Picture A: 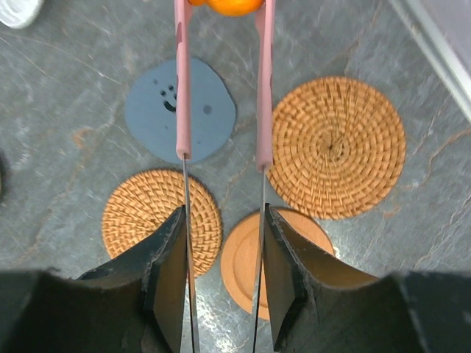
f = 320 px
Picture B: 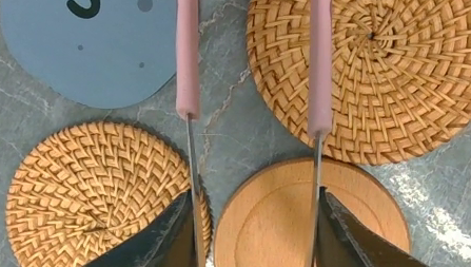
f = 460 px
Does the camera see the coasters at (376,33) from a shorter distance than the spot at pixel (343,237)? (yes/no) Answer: No.
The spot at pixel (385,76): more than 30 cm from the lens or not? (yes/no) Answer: No.
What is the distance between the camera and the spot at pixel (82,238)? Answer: Approx. 22.1 cm.
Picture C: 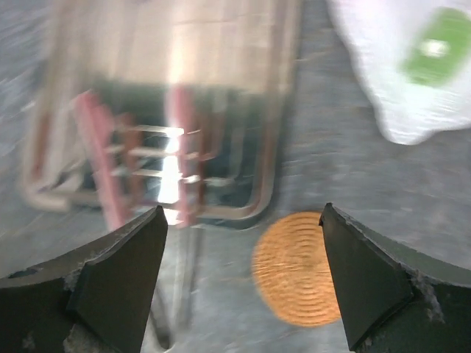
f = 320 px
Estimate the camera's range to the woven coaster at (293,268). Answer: Approx. 28.2 cm.
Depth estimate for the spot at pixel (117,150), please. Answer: Approx. 32.2 cm.
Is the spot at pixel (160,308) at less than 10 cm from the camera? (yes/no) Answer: No.
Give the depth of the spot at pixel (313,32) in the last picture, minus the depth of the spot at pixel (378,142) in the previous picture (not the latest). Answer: 11.3 cm.
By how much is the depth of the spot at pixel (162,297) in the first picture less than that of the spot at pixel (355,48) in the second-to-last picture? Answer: 11.2 cm.
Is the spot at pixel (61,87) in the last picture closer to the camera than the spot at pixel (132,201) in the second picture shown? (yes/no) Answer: No.
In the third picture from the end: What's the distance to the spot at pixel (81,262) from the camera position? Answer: Approx. 27.1 cm.
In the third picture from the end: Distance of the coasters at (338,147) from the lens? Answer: Approx. 24.2 cm.
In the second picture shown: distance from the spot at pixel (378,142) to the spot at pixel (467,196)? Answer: Approx. 4.9 cm.
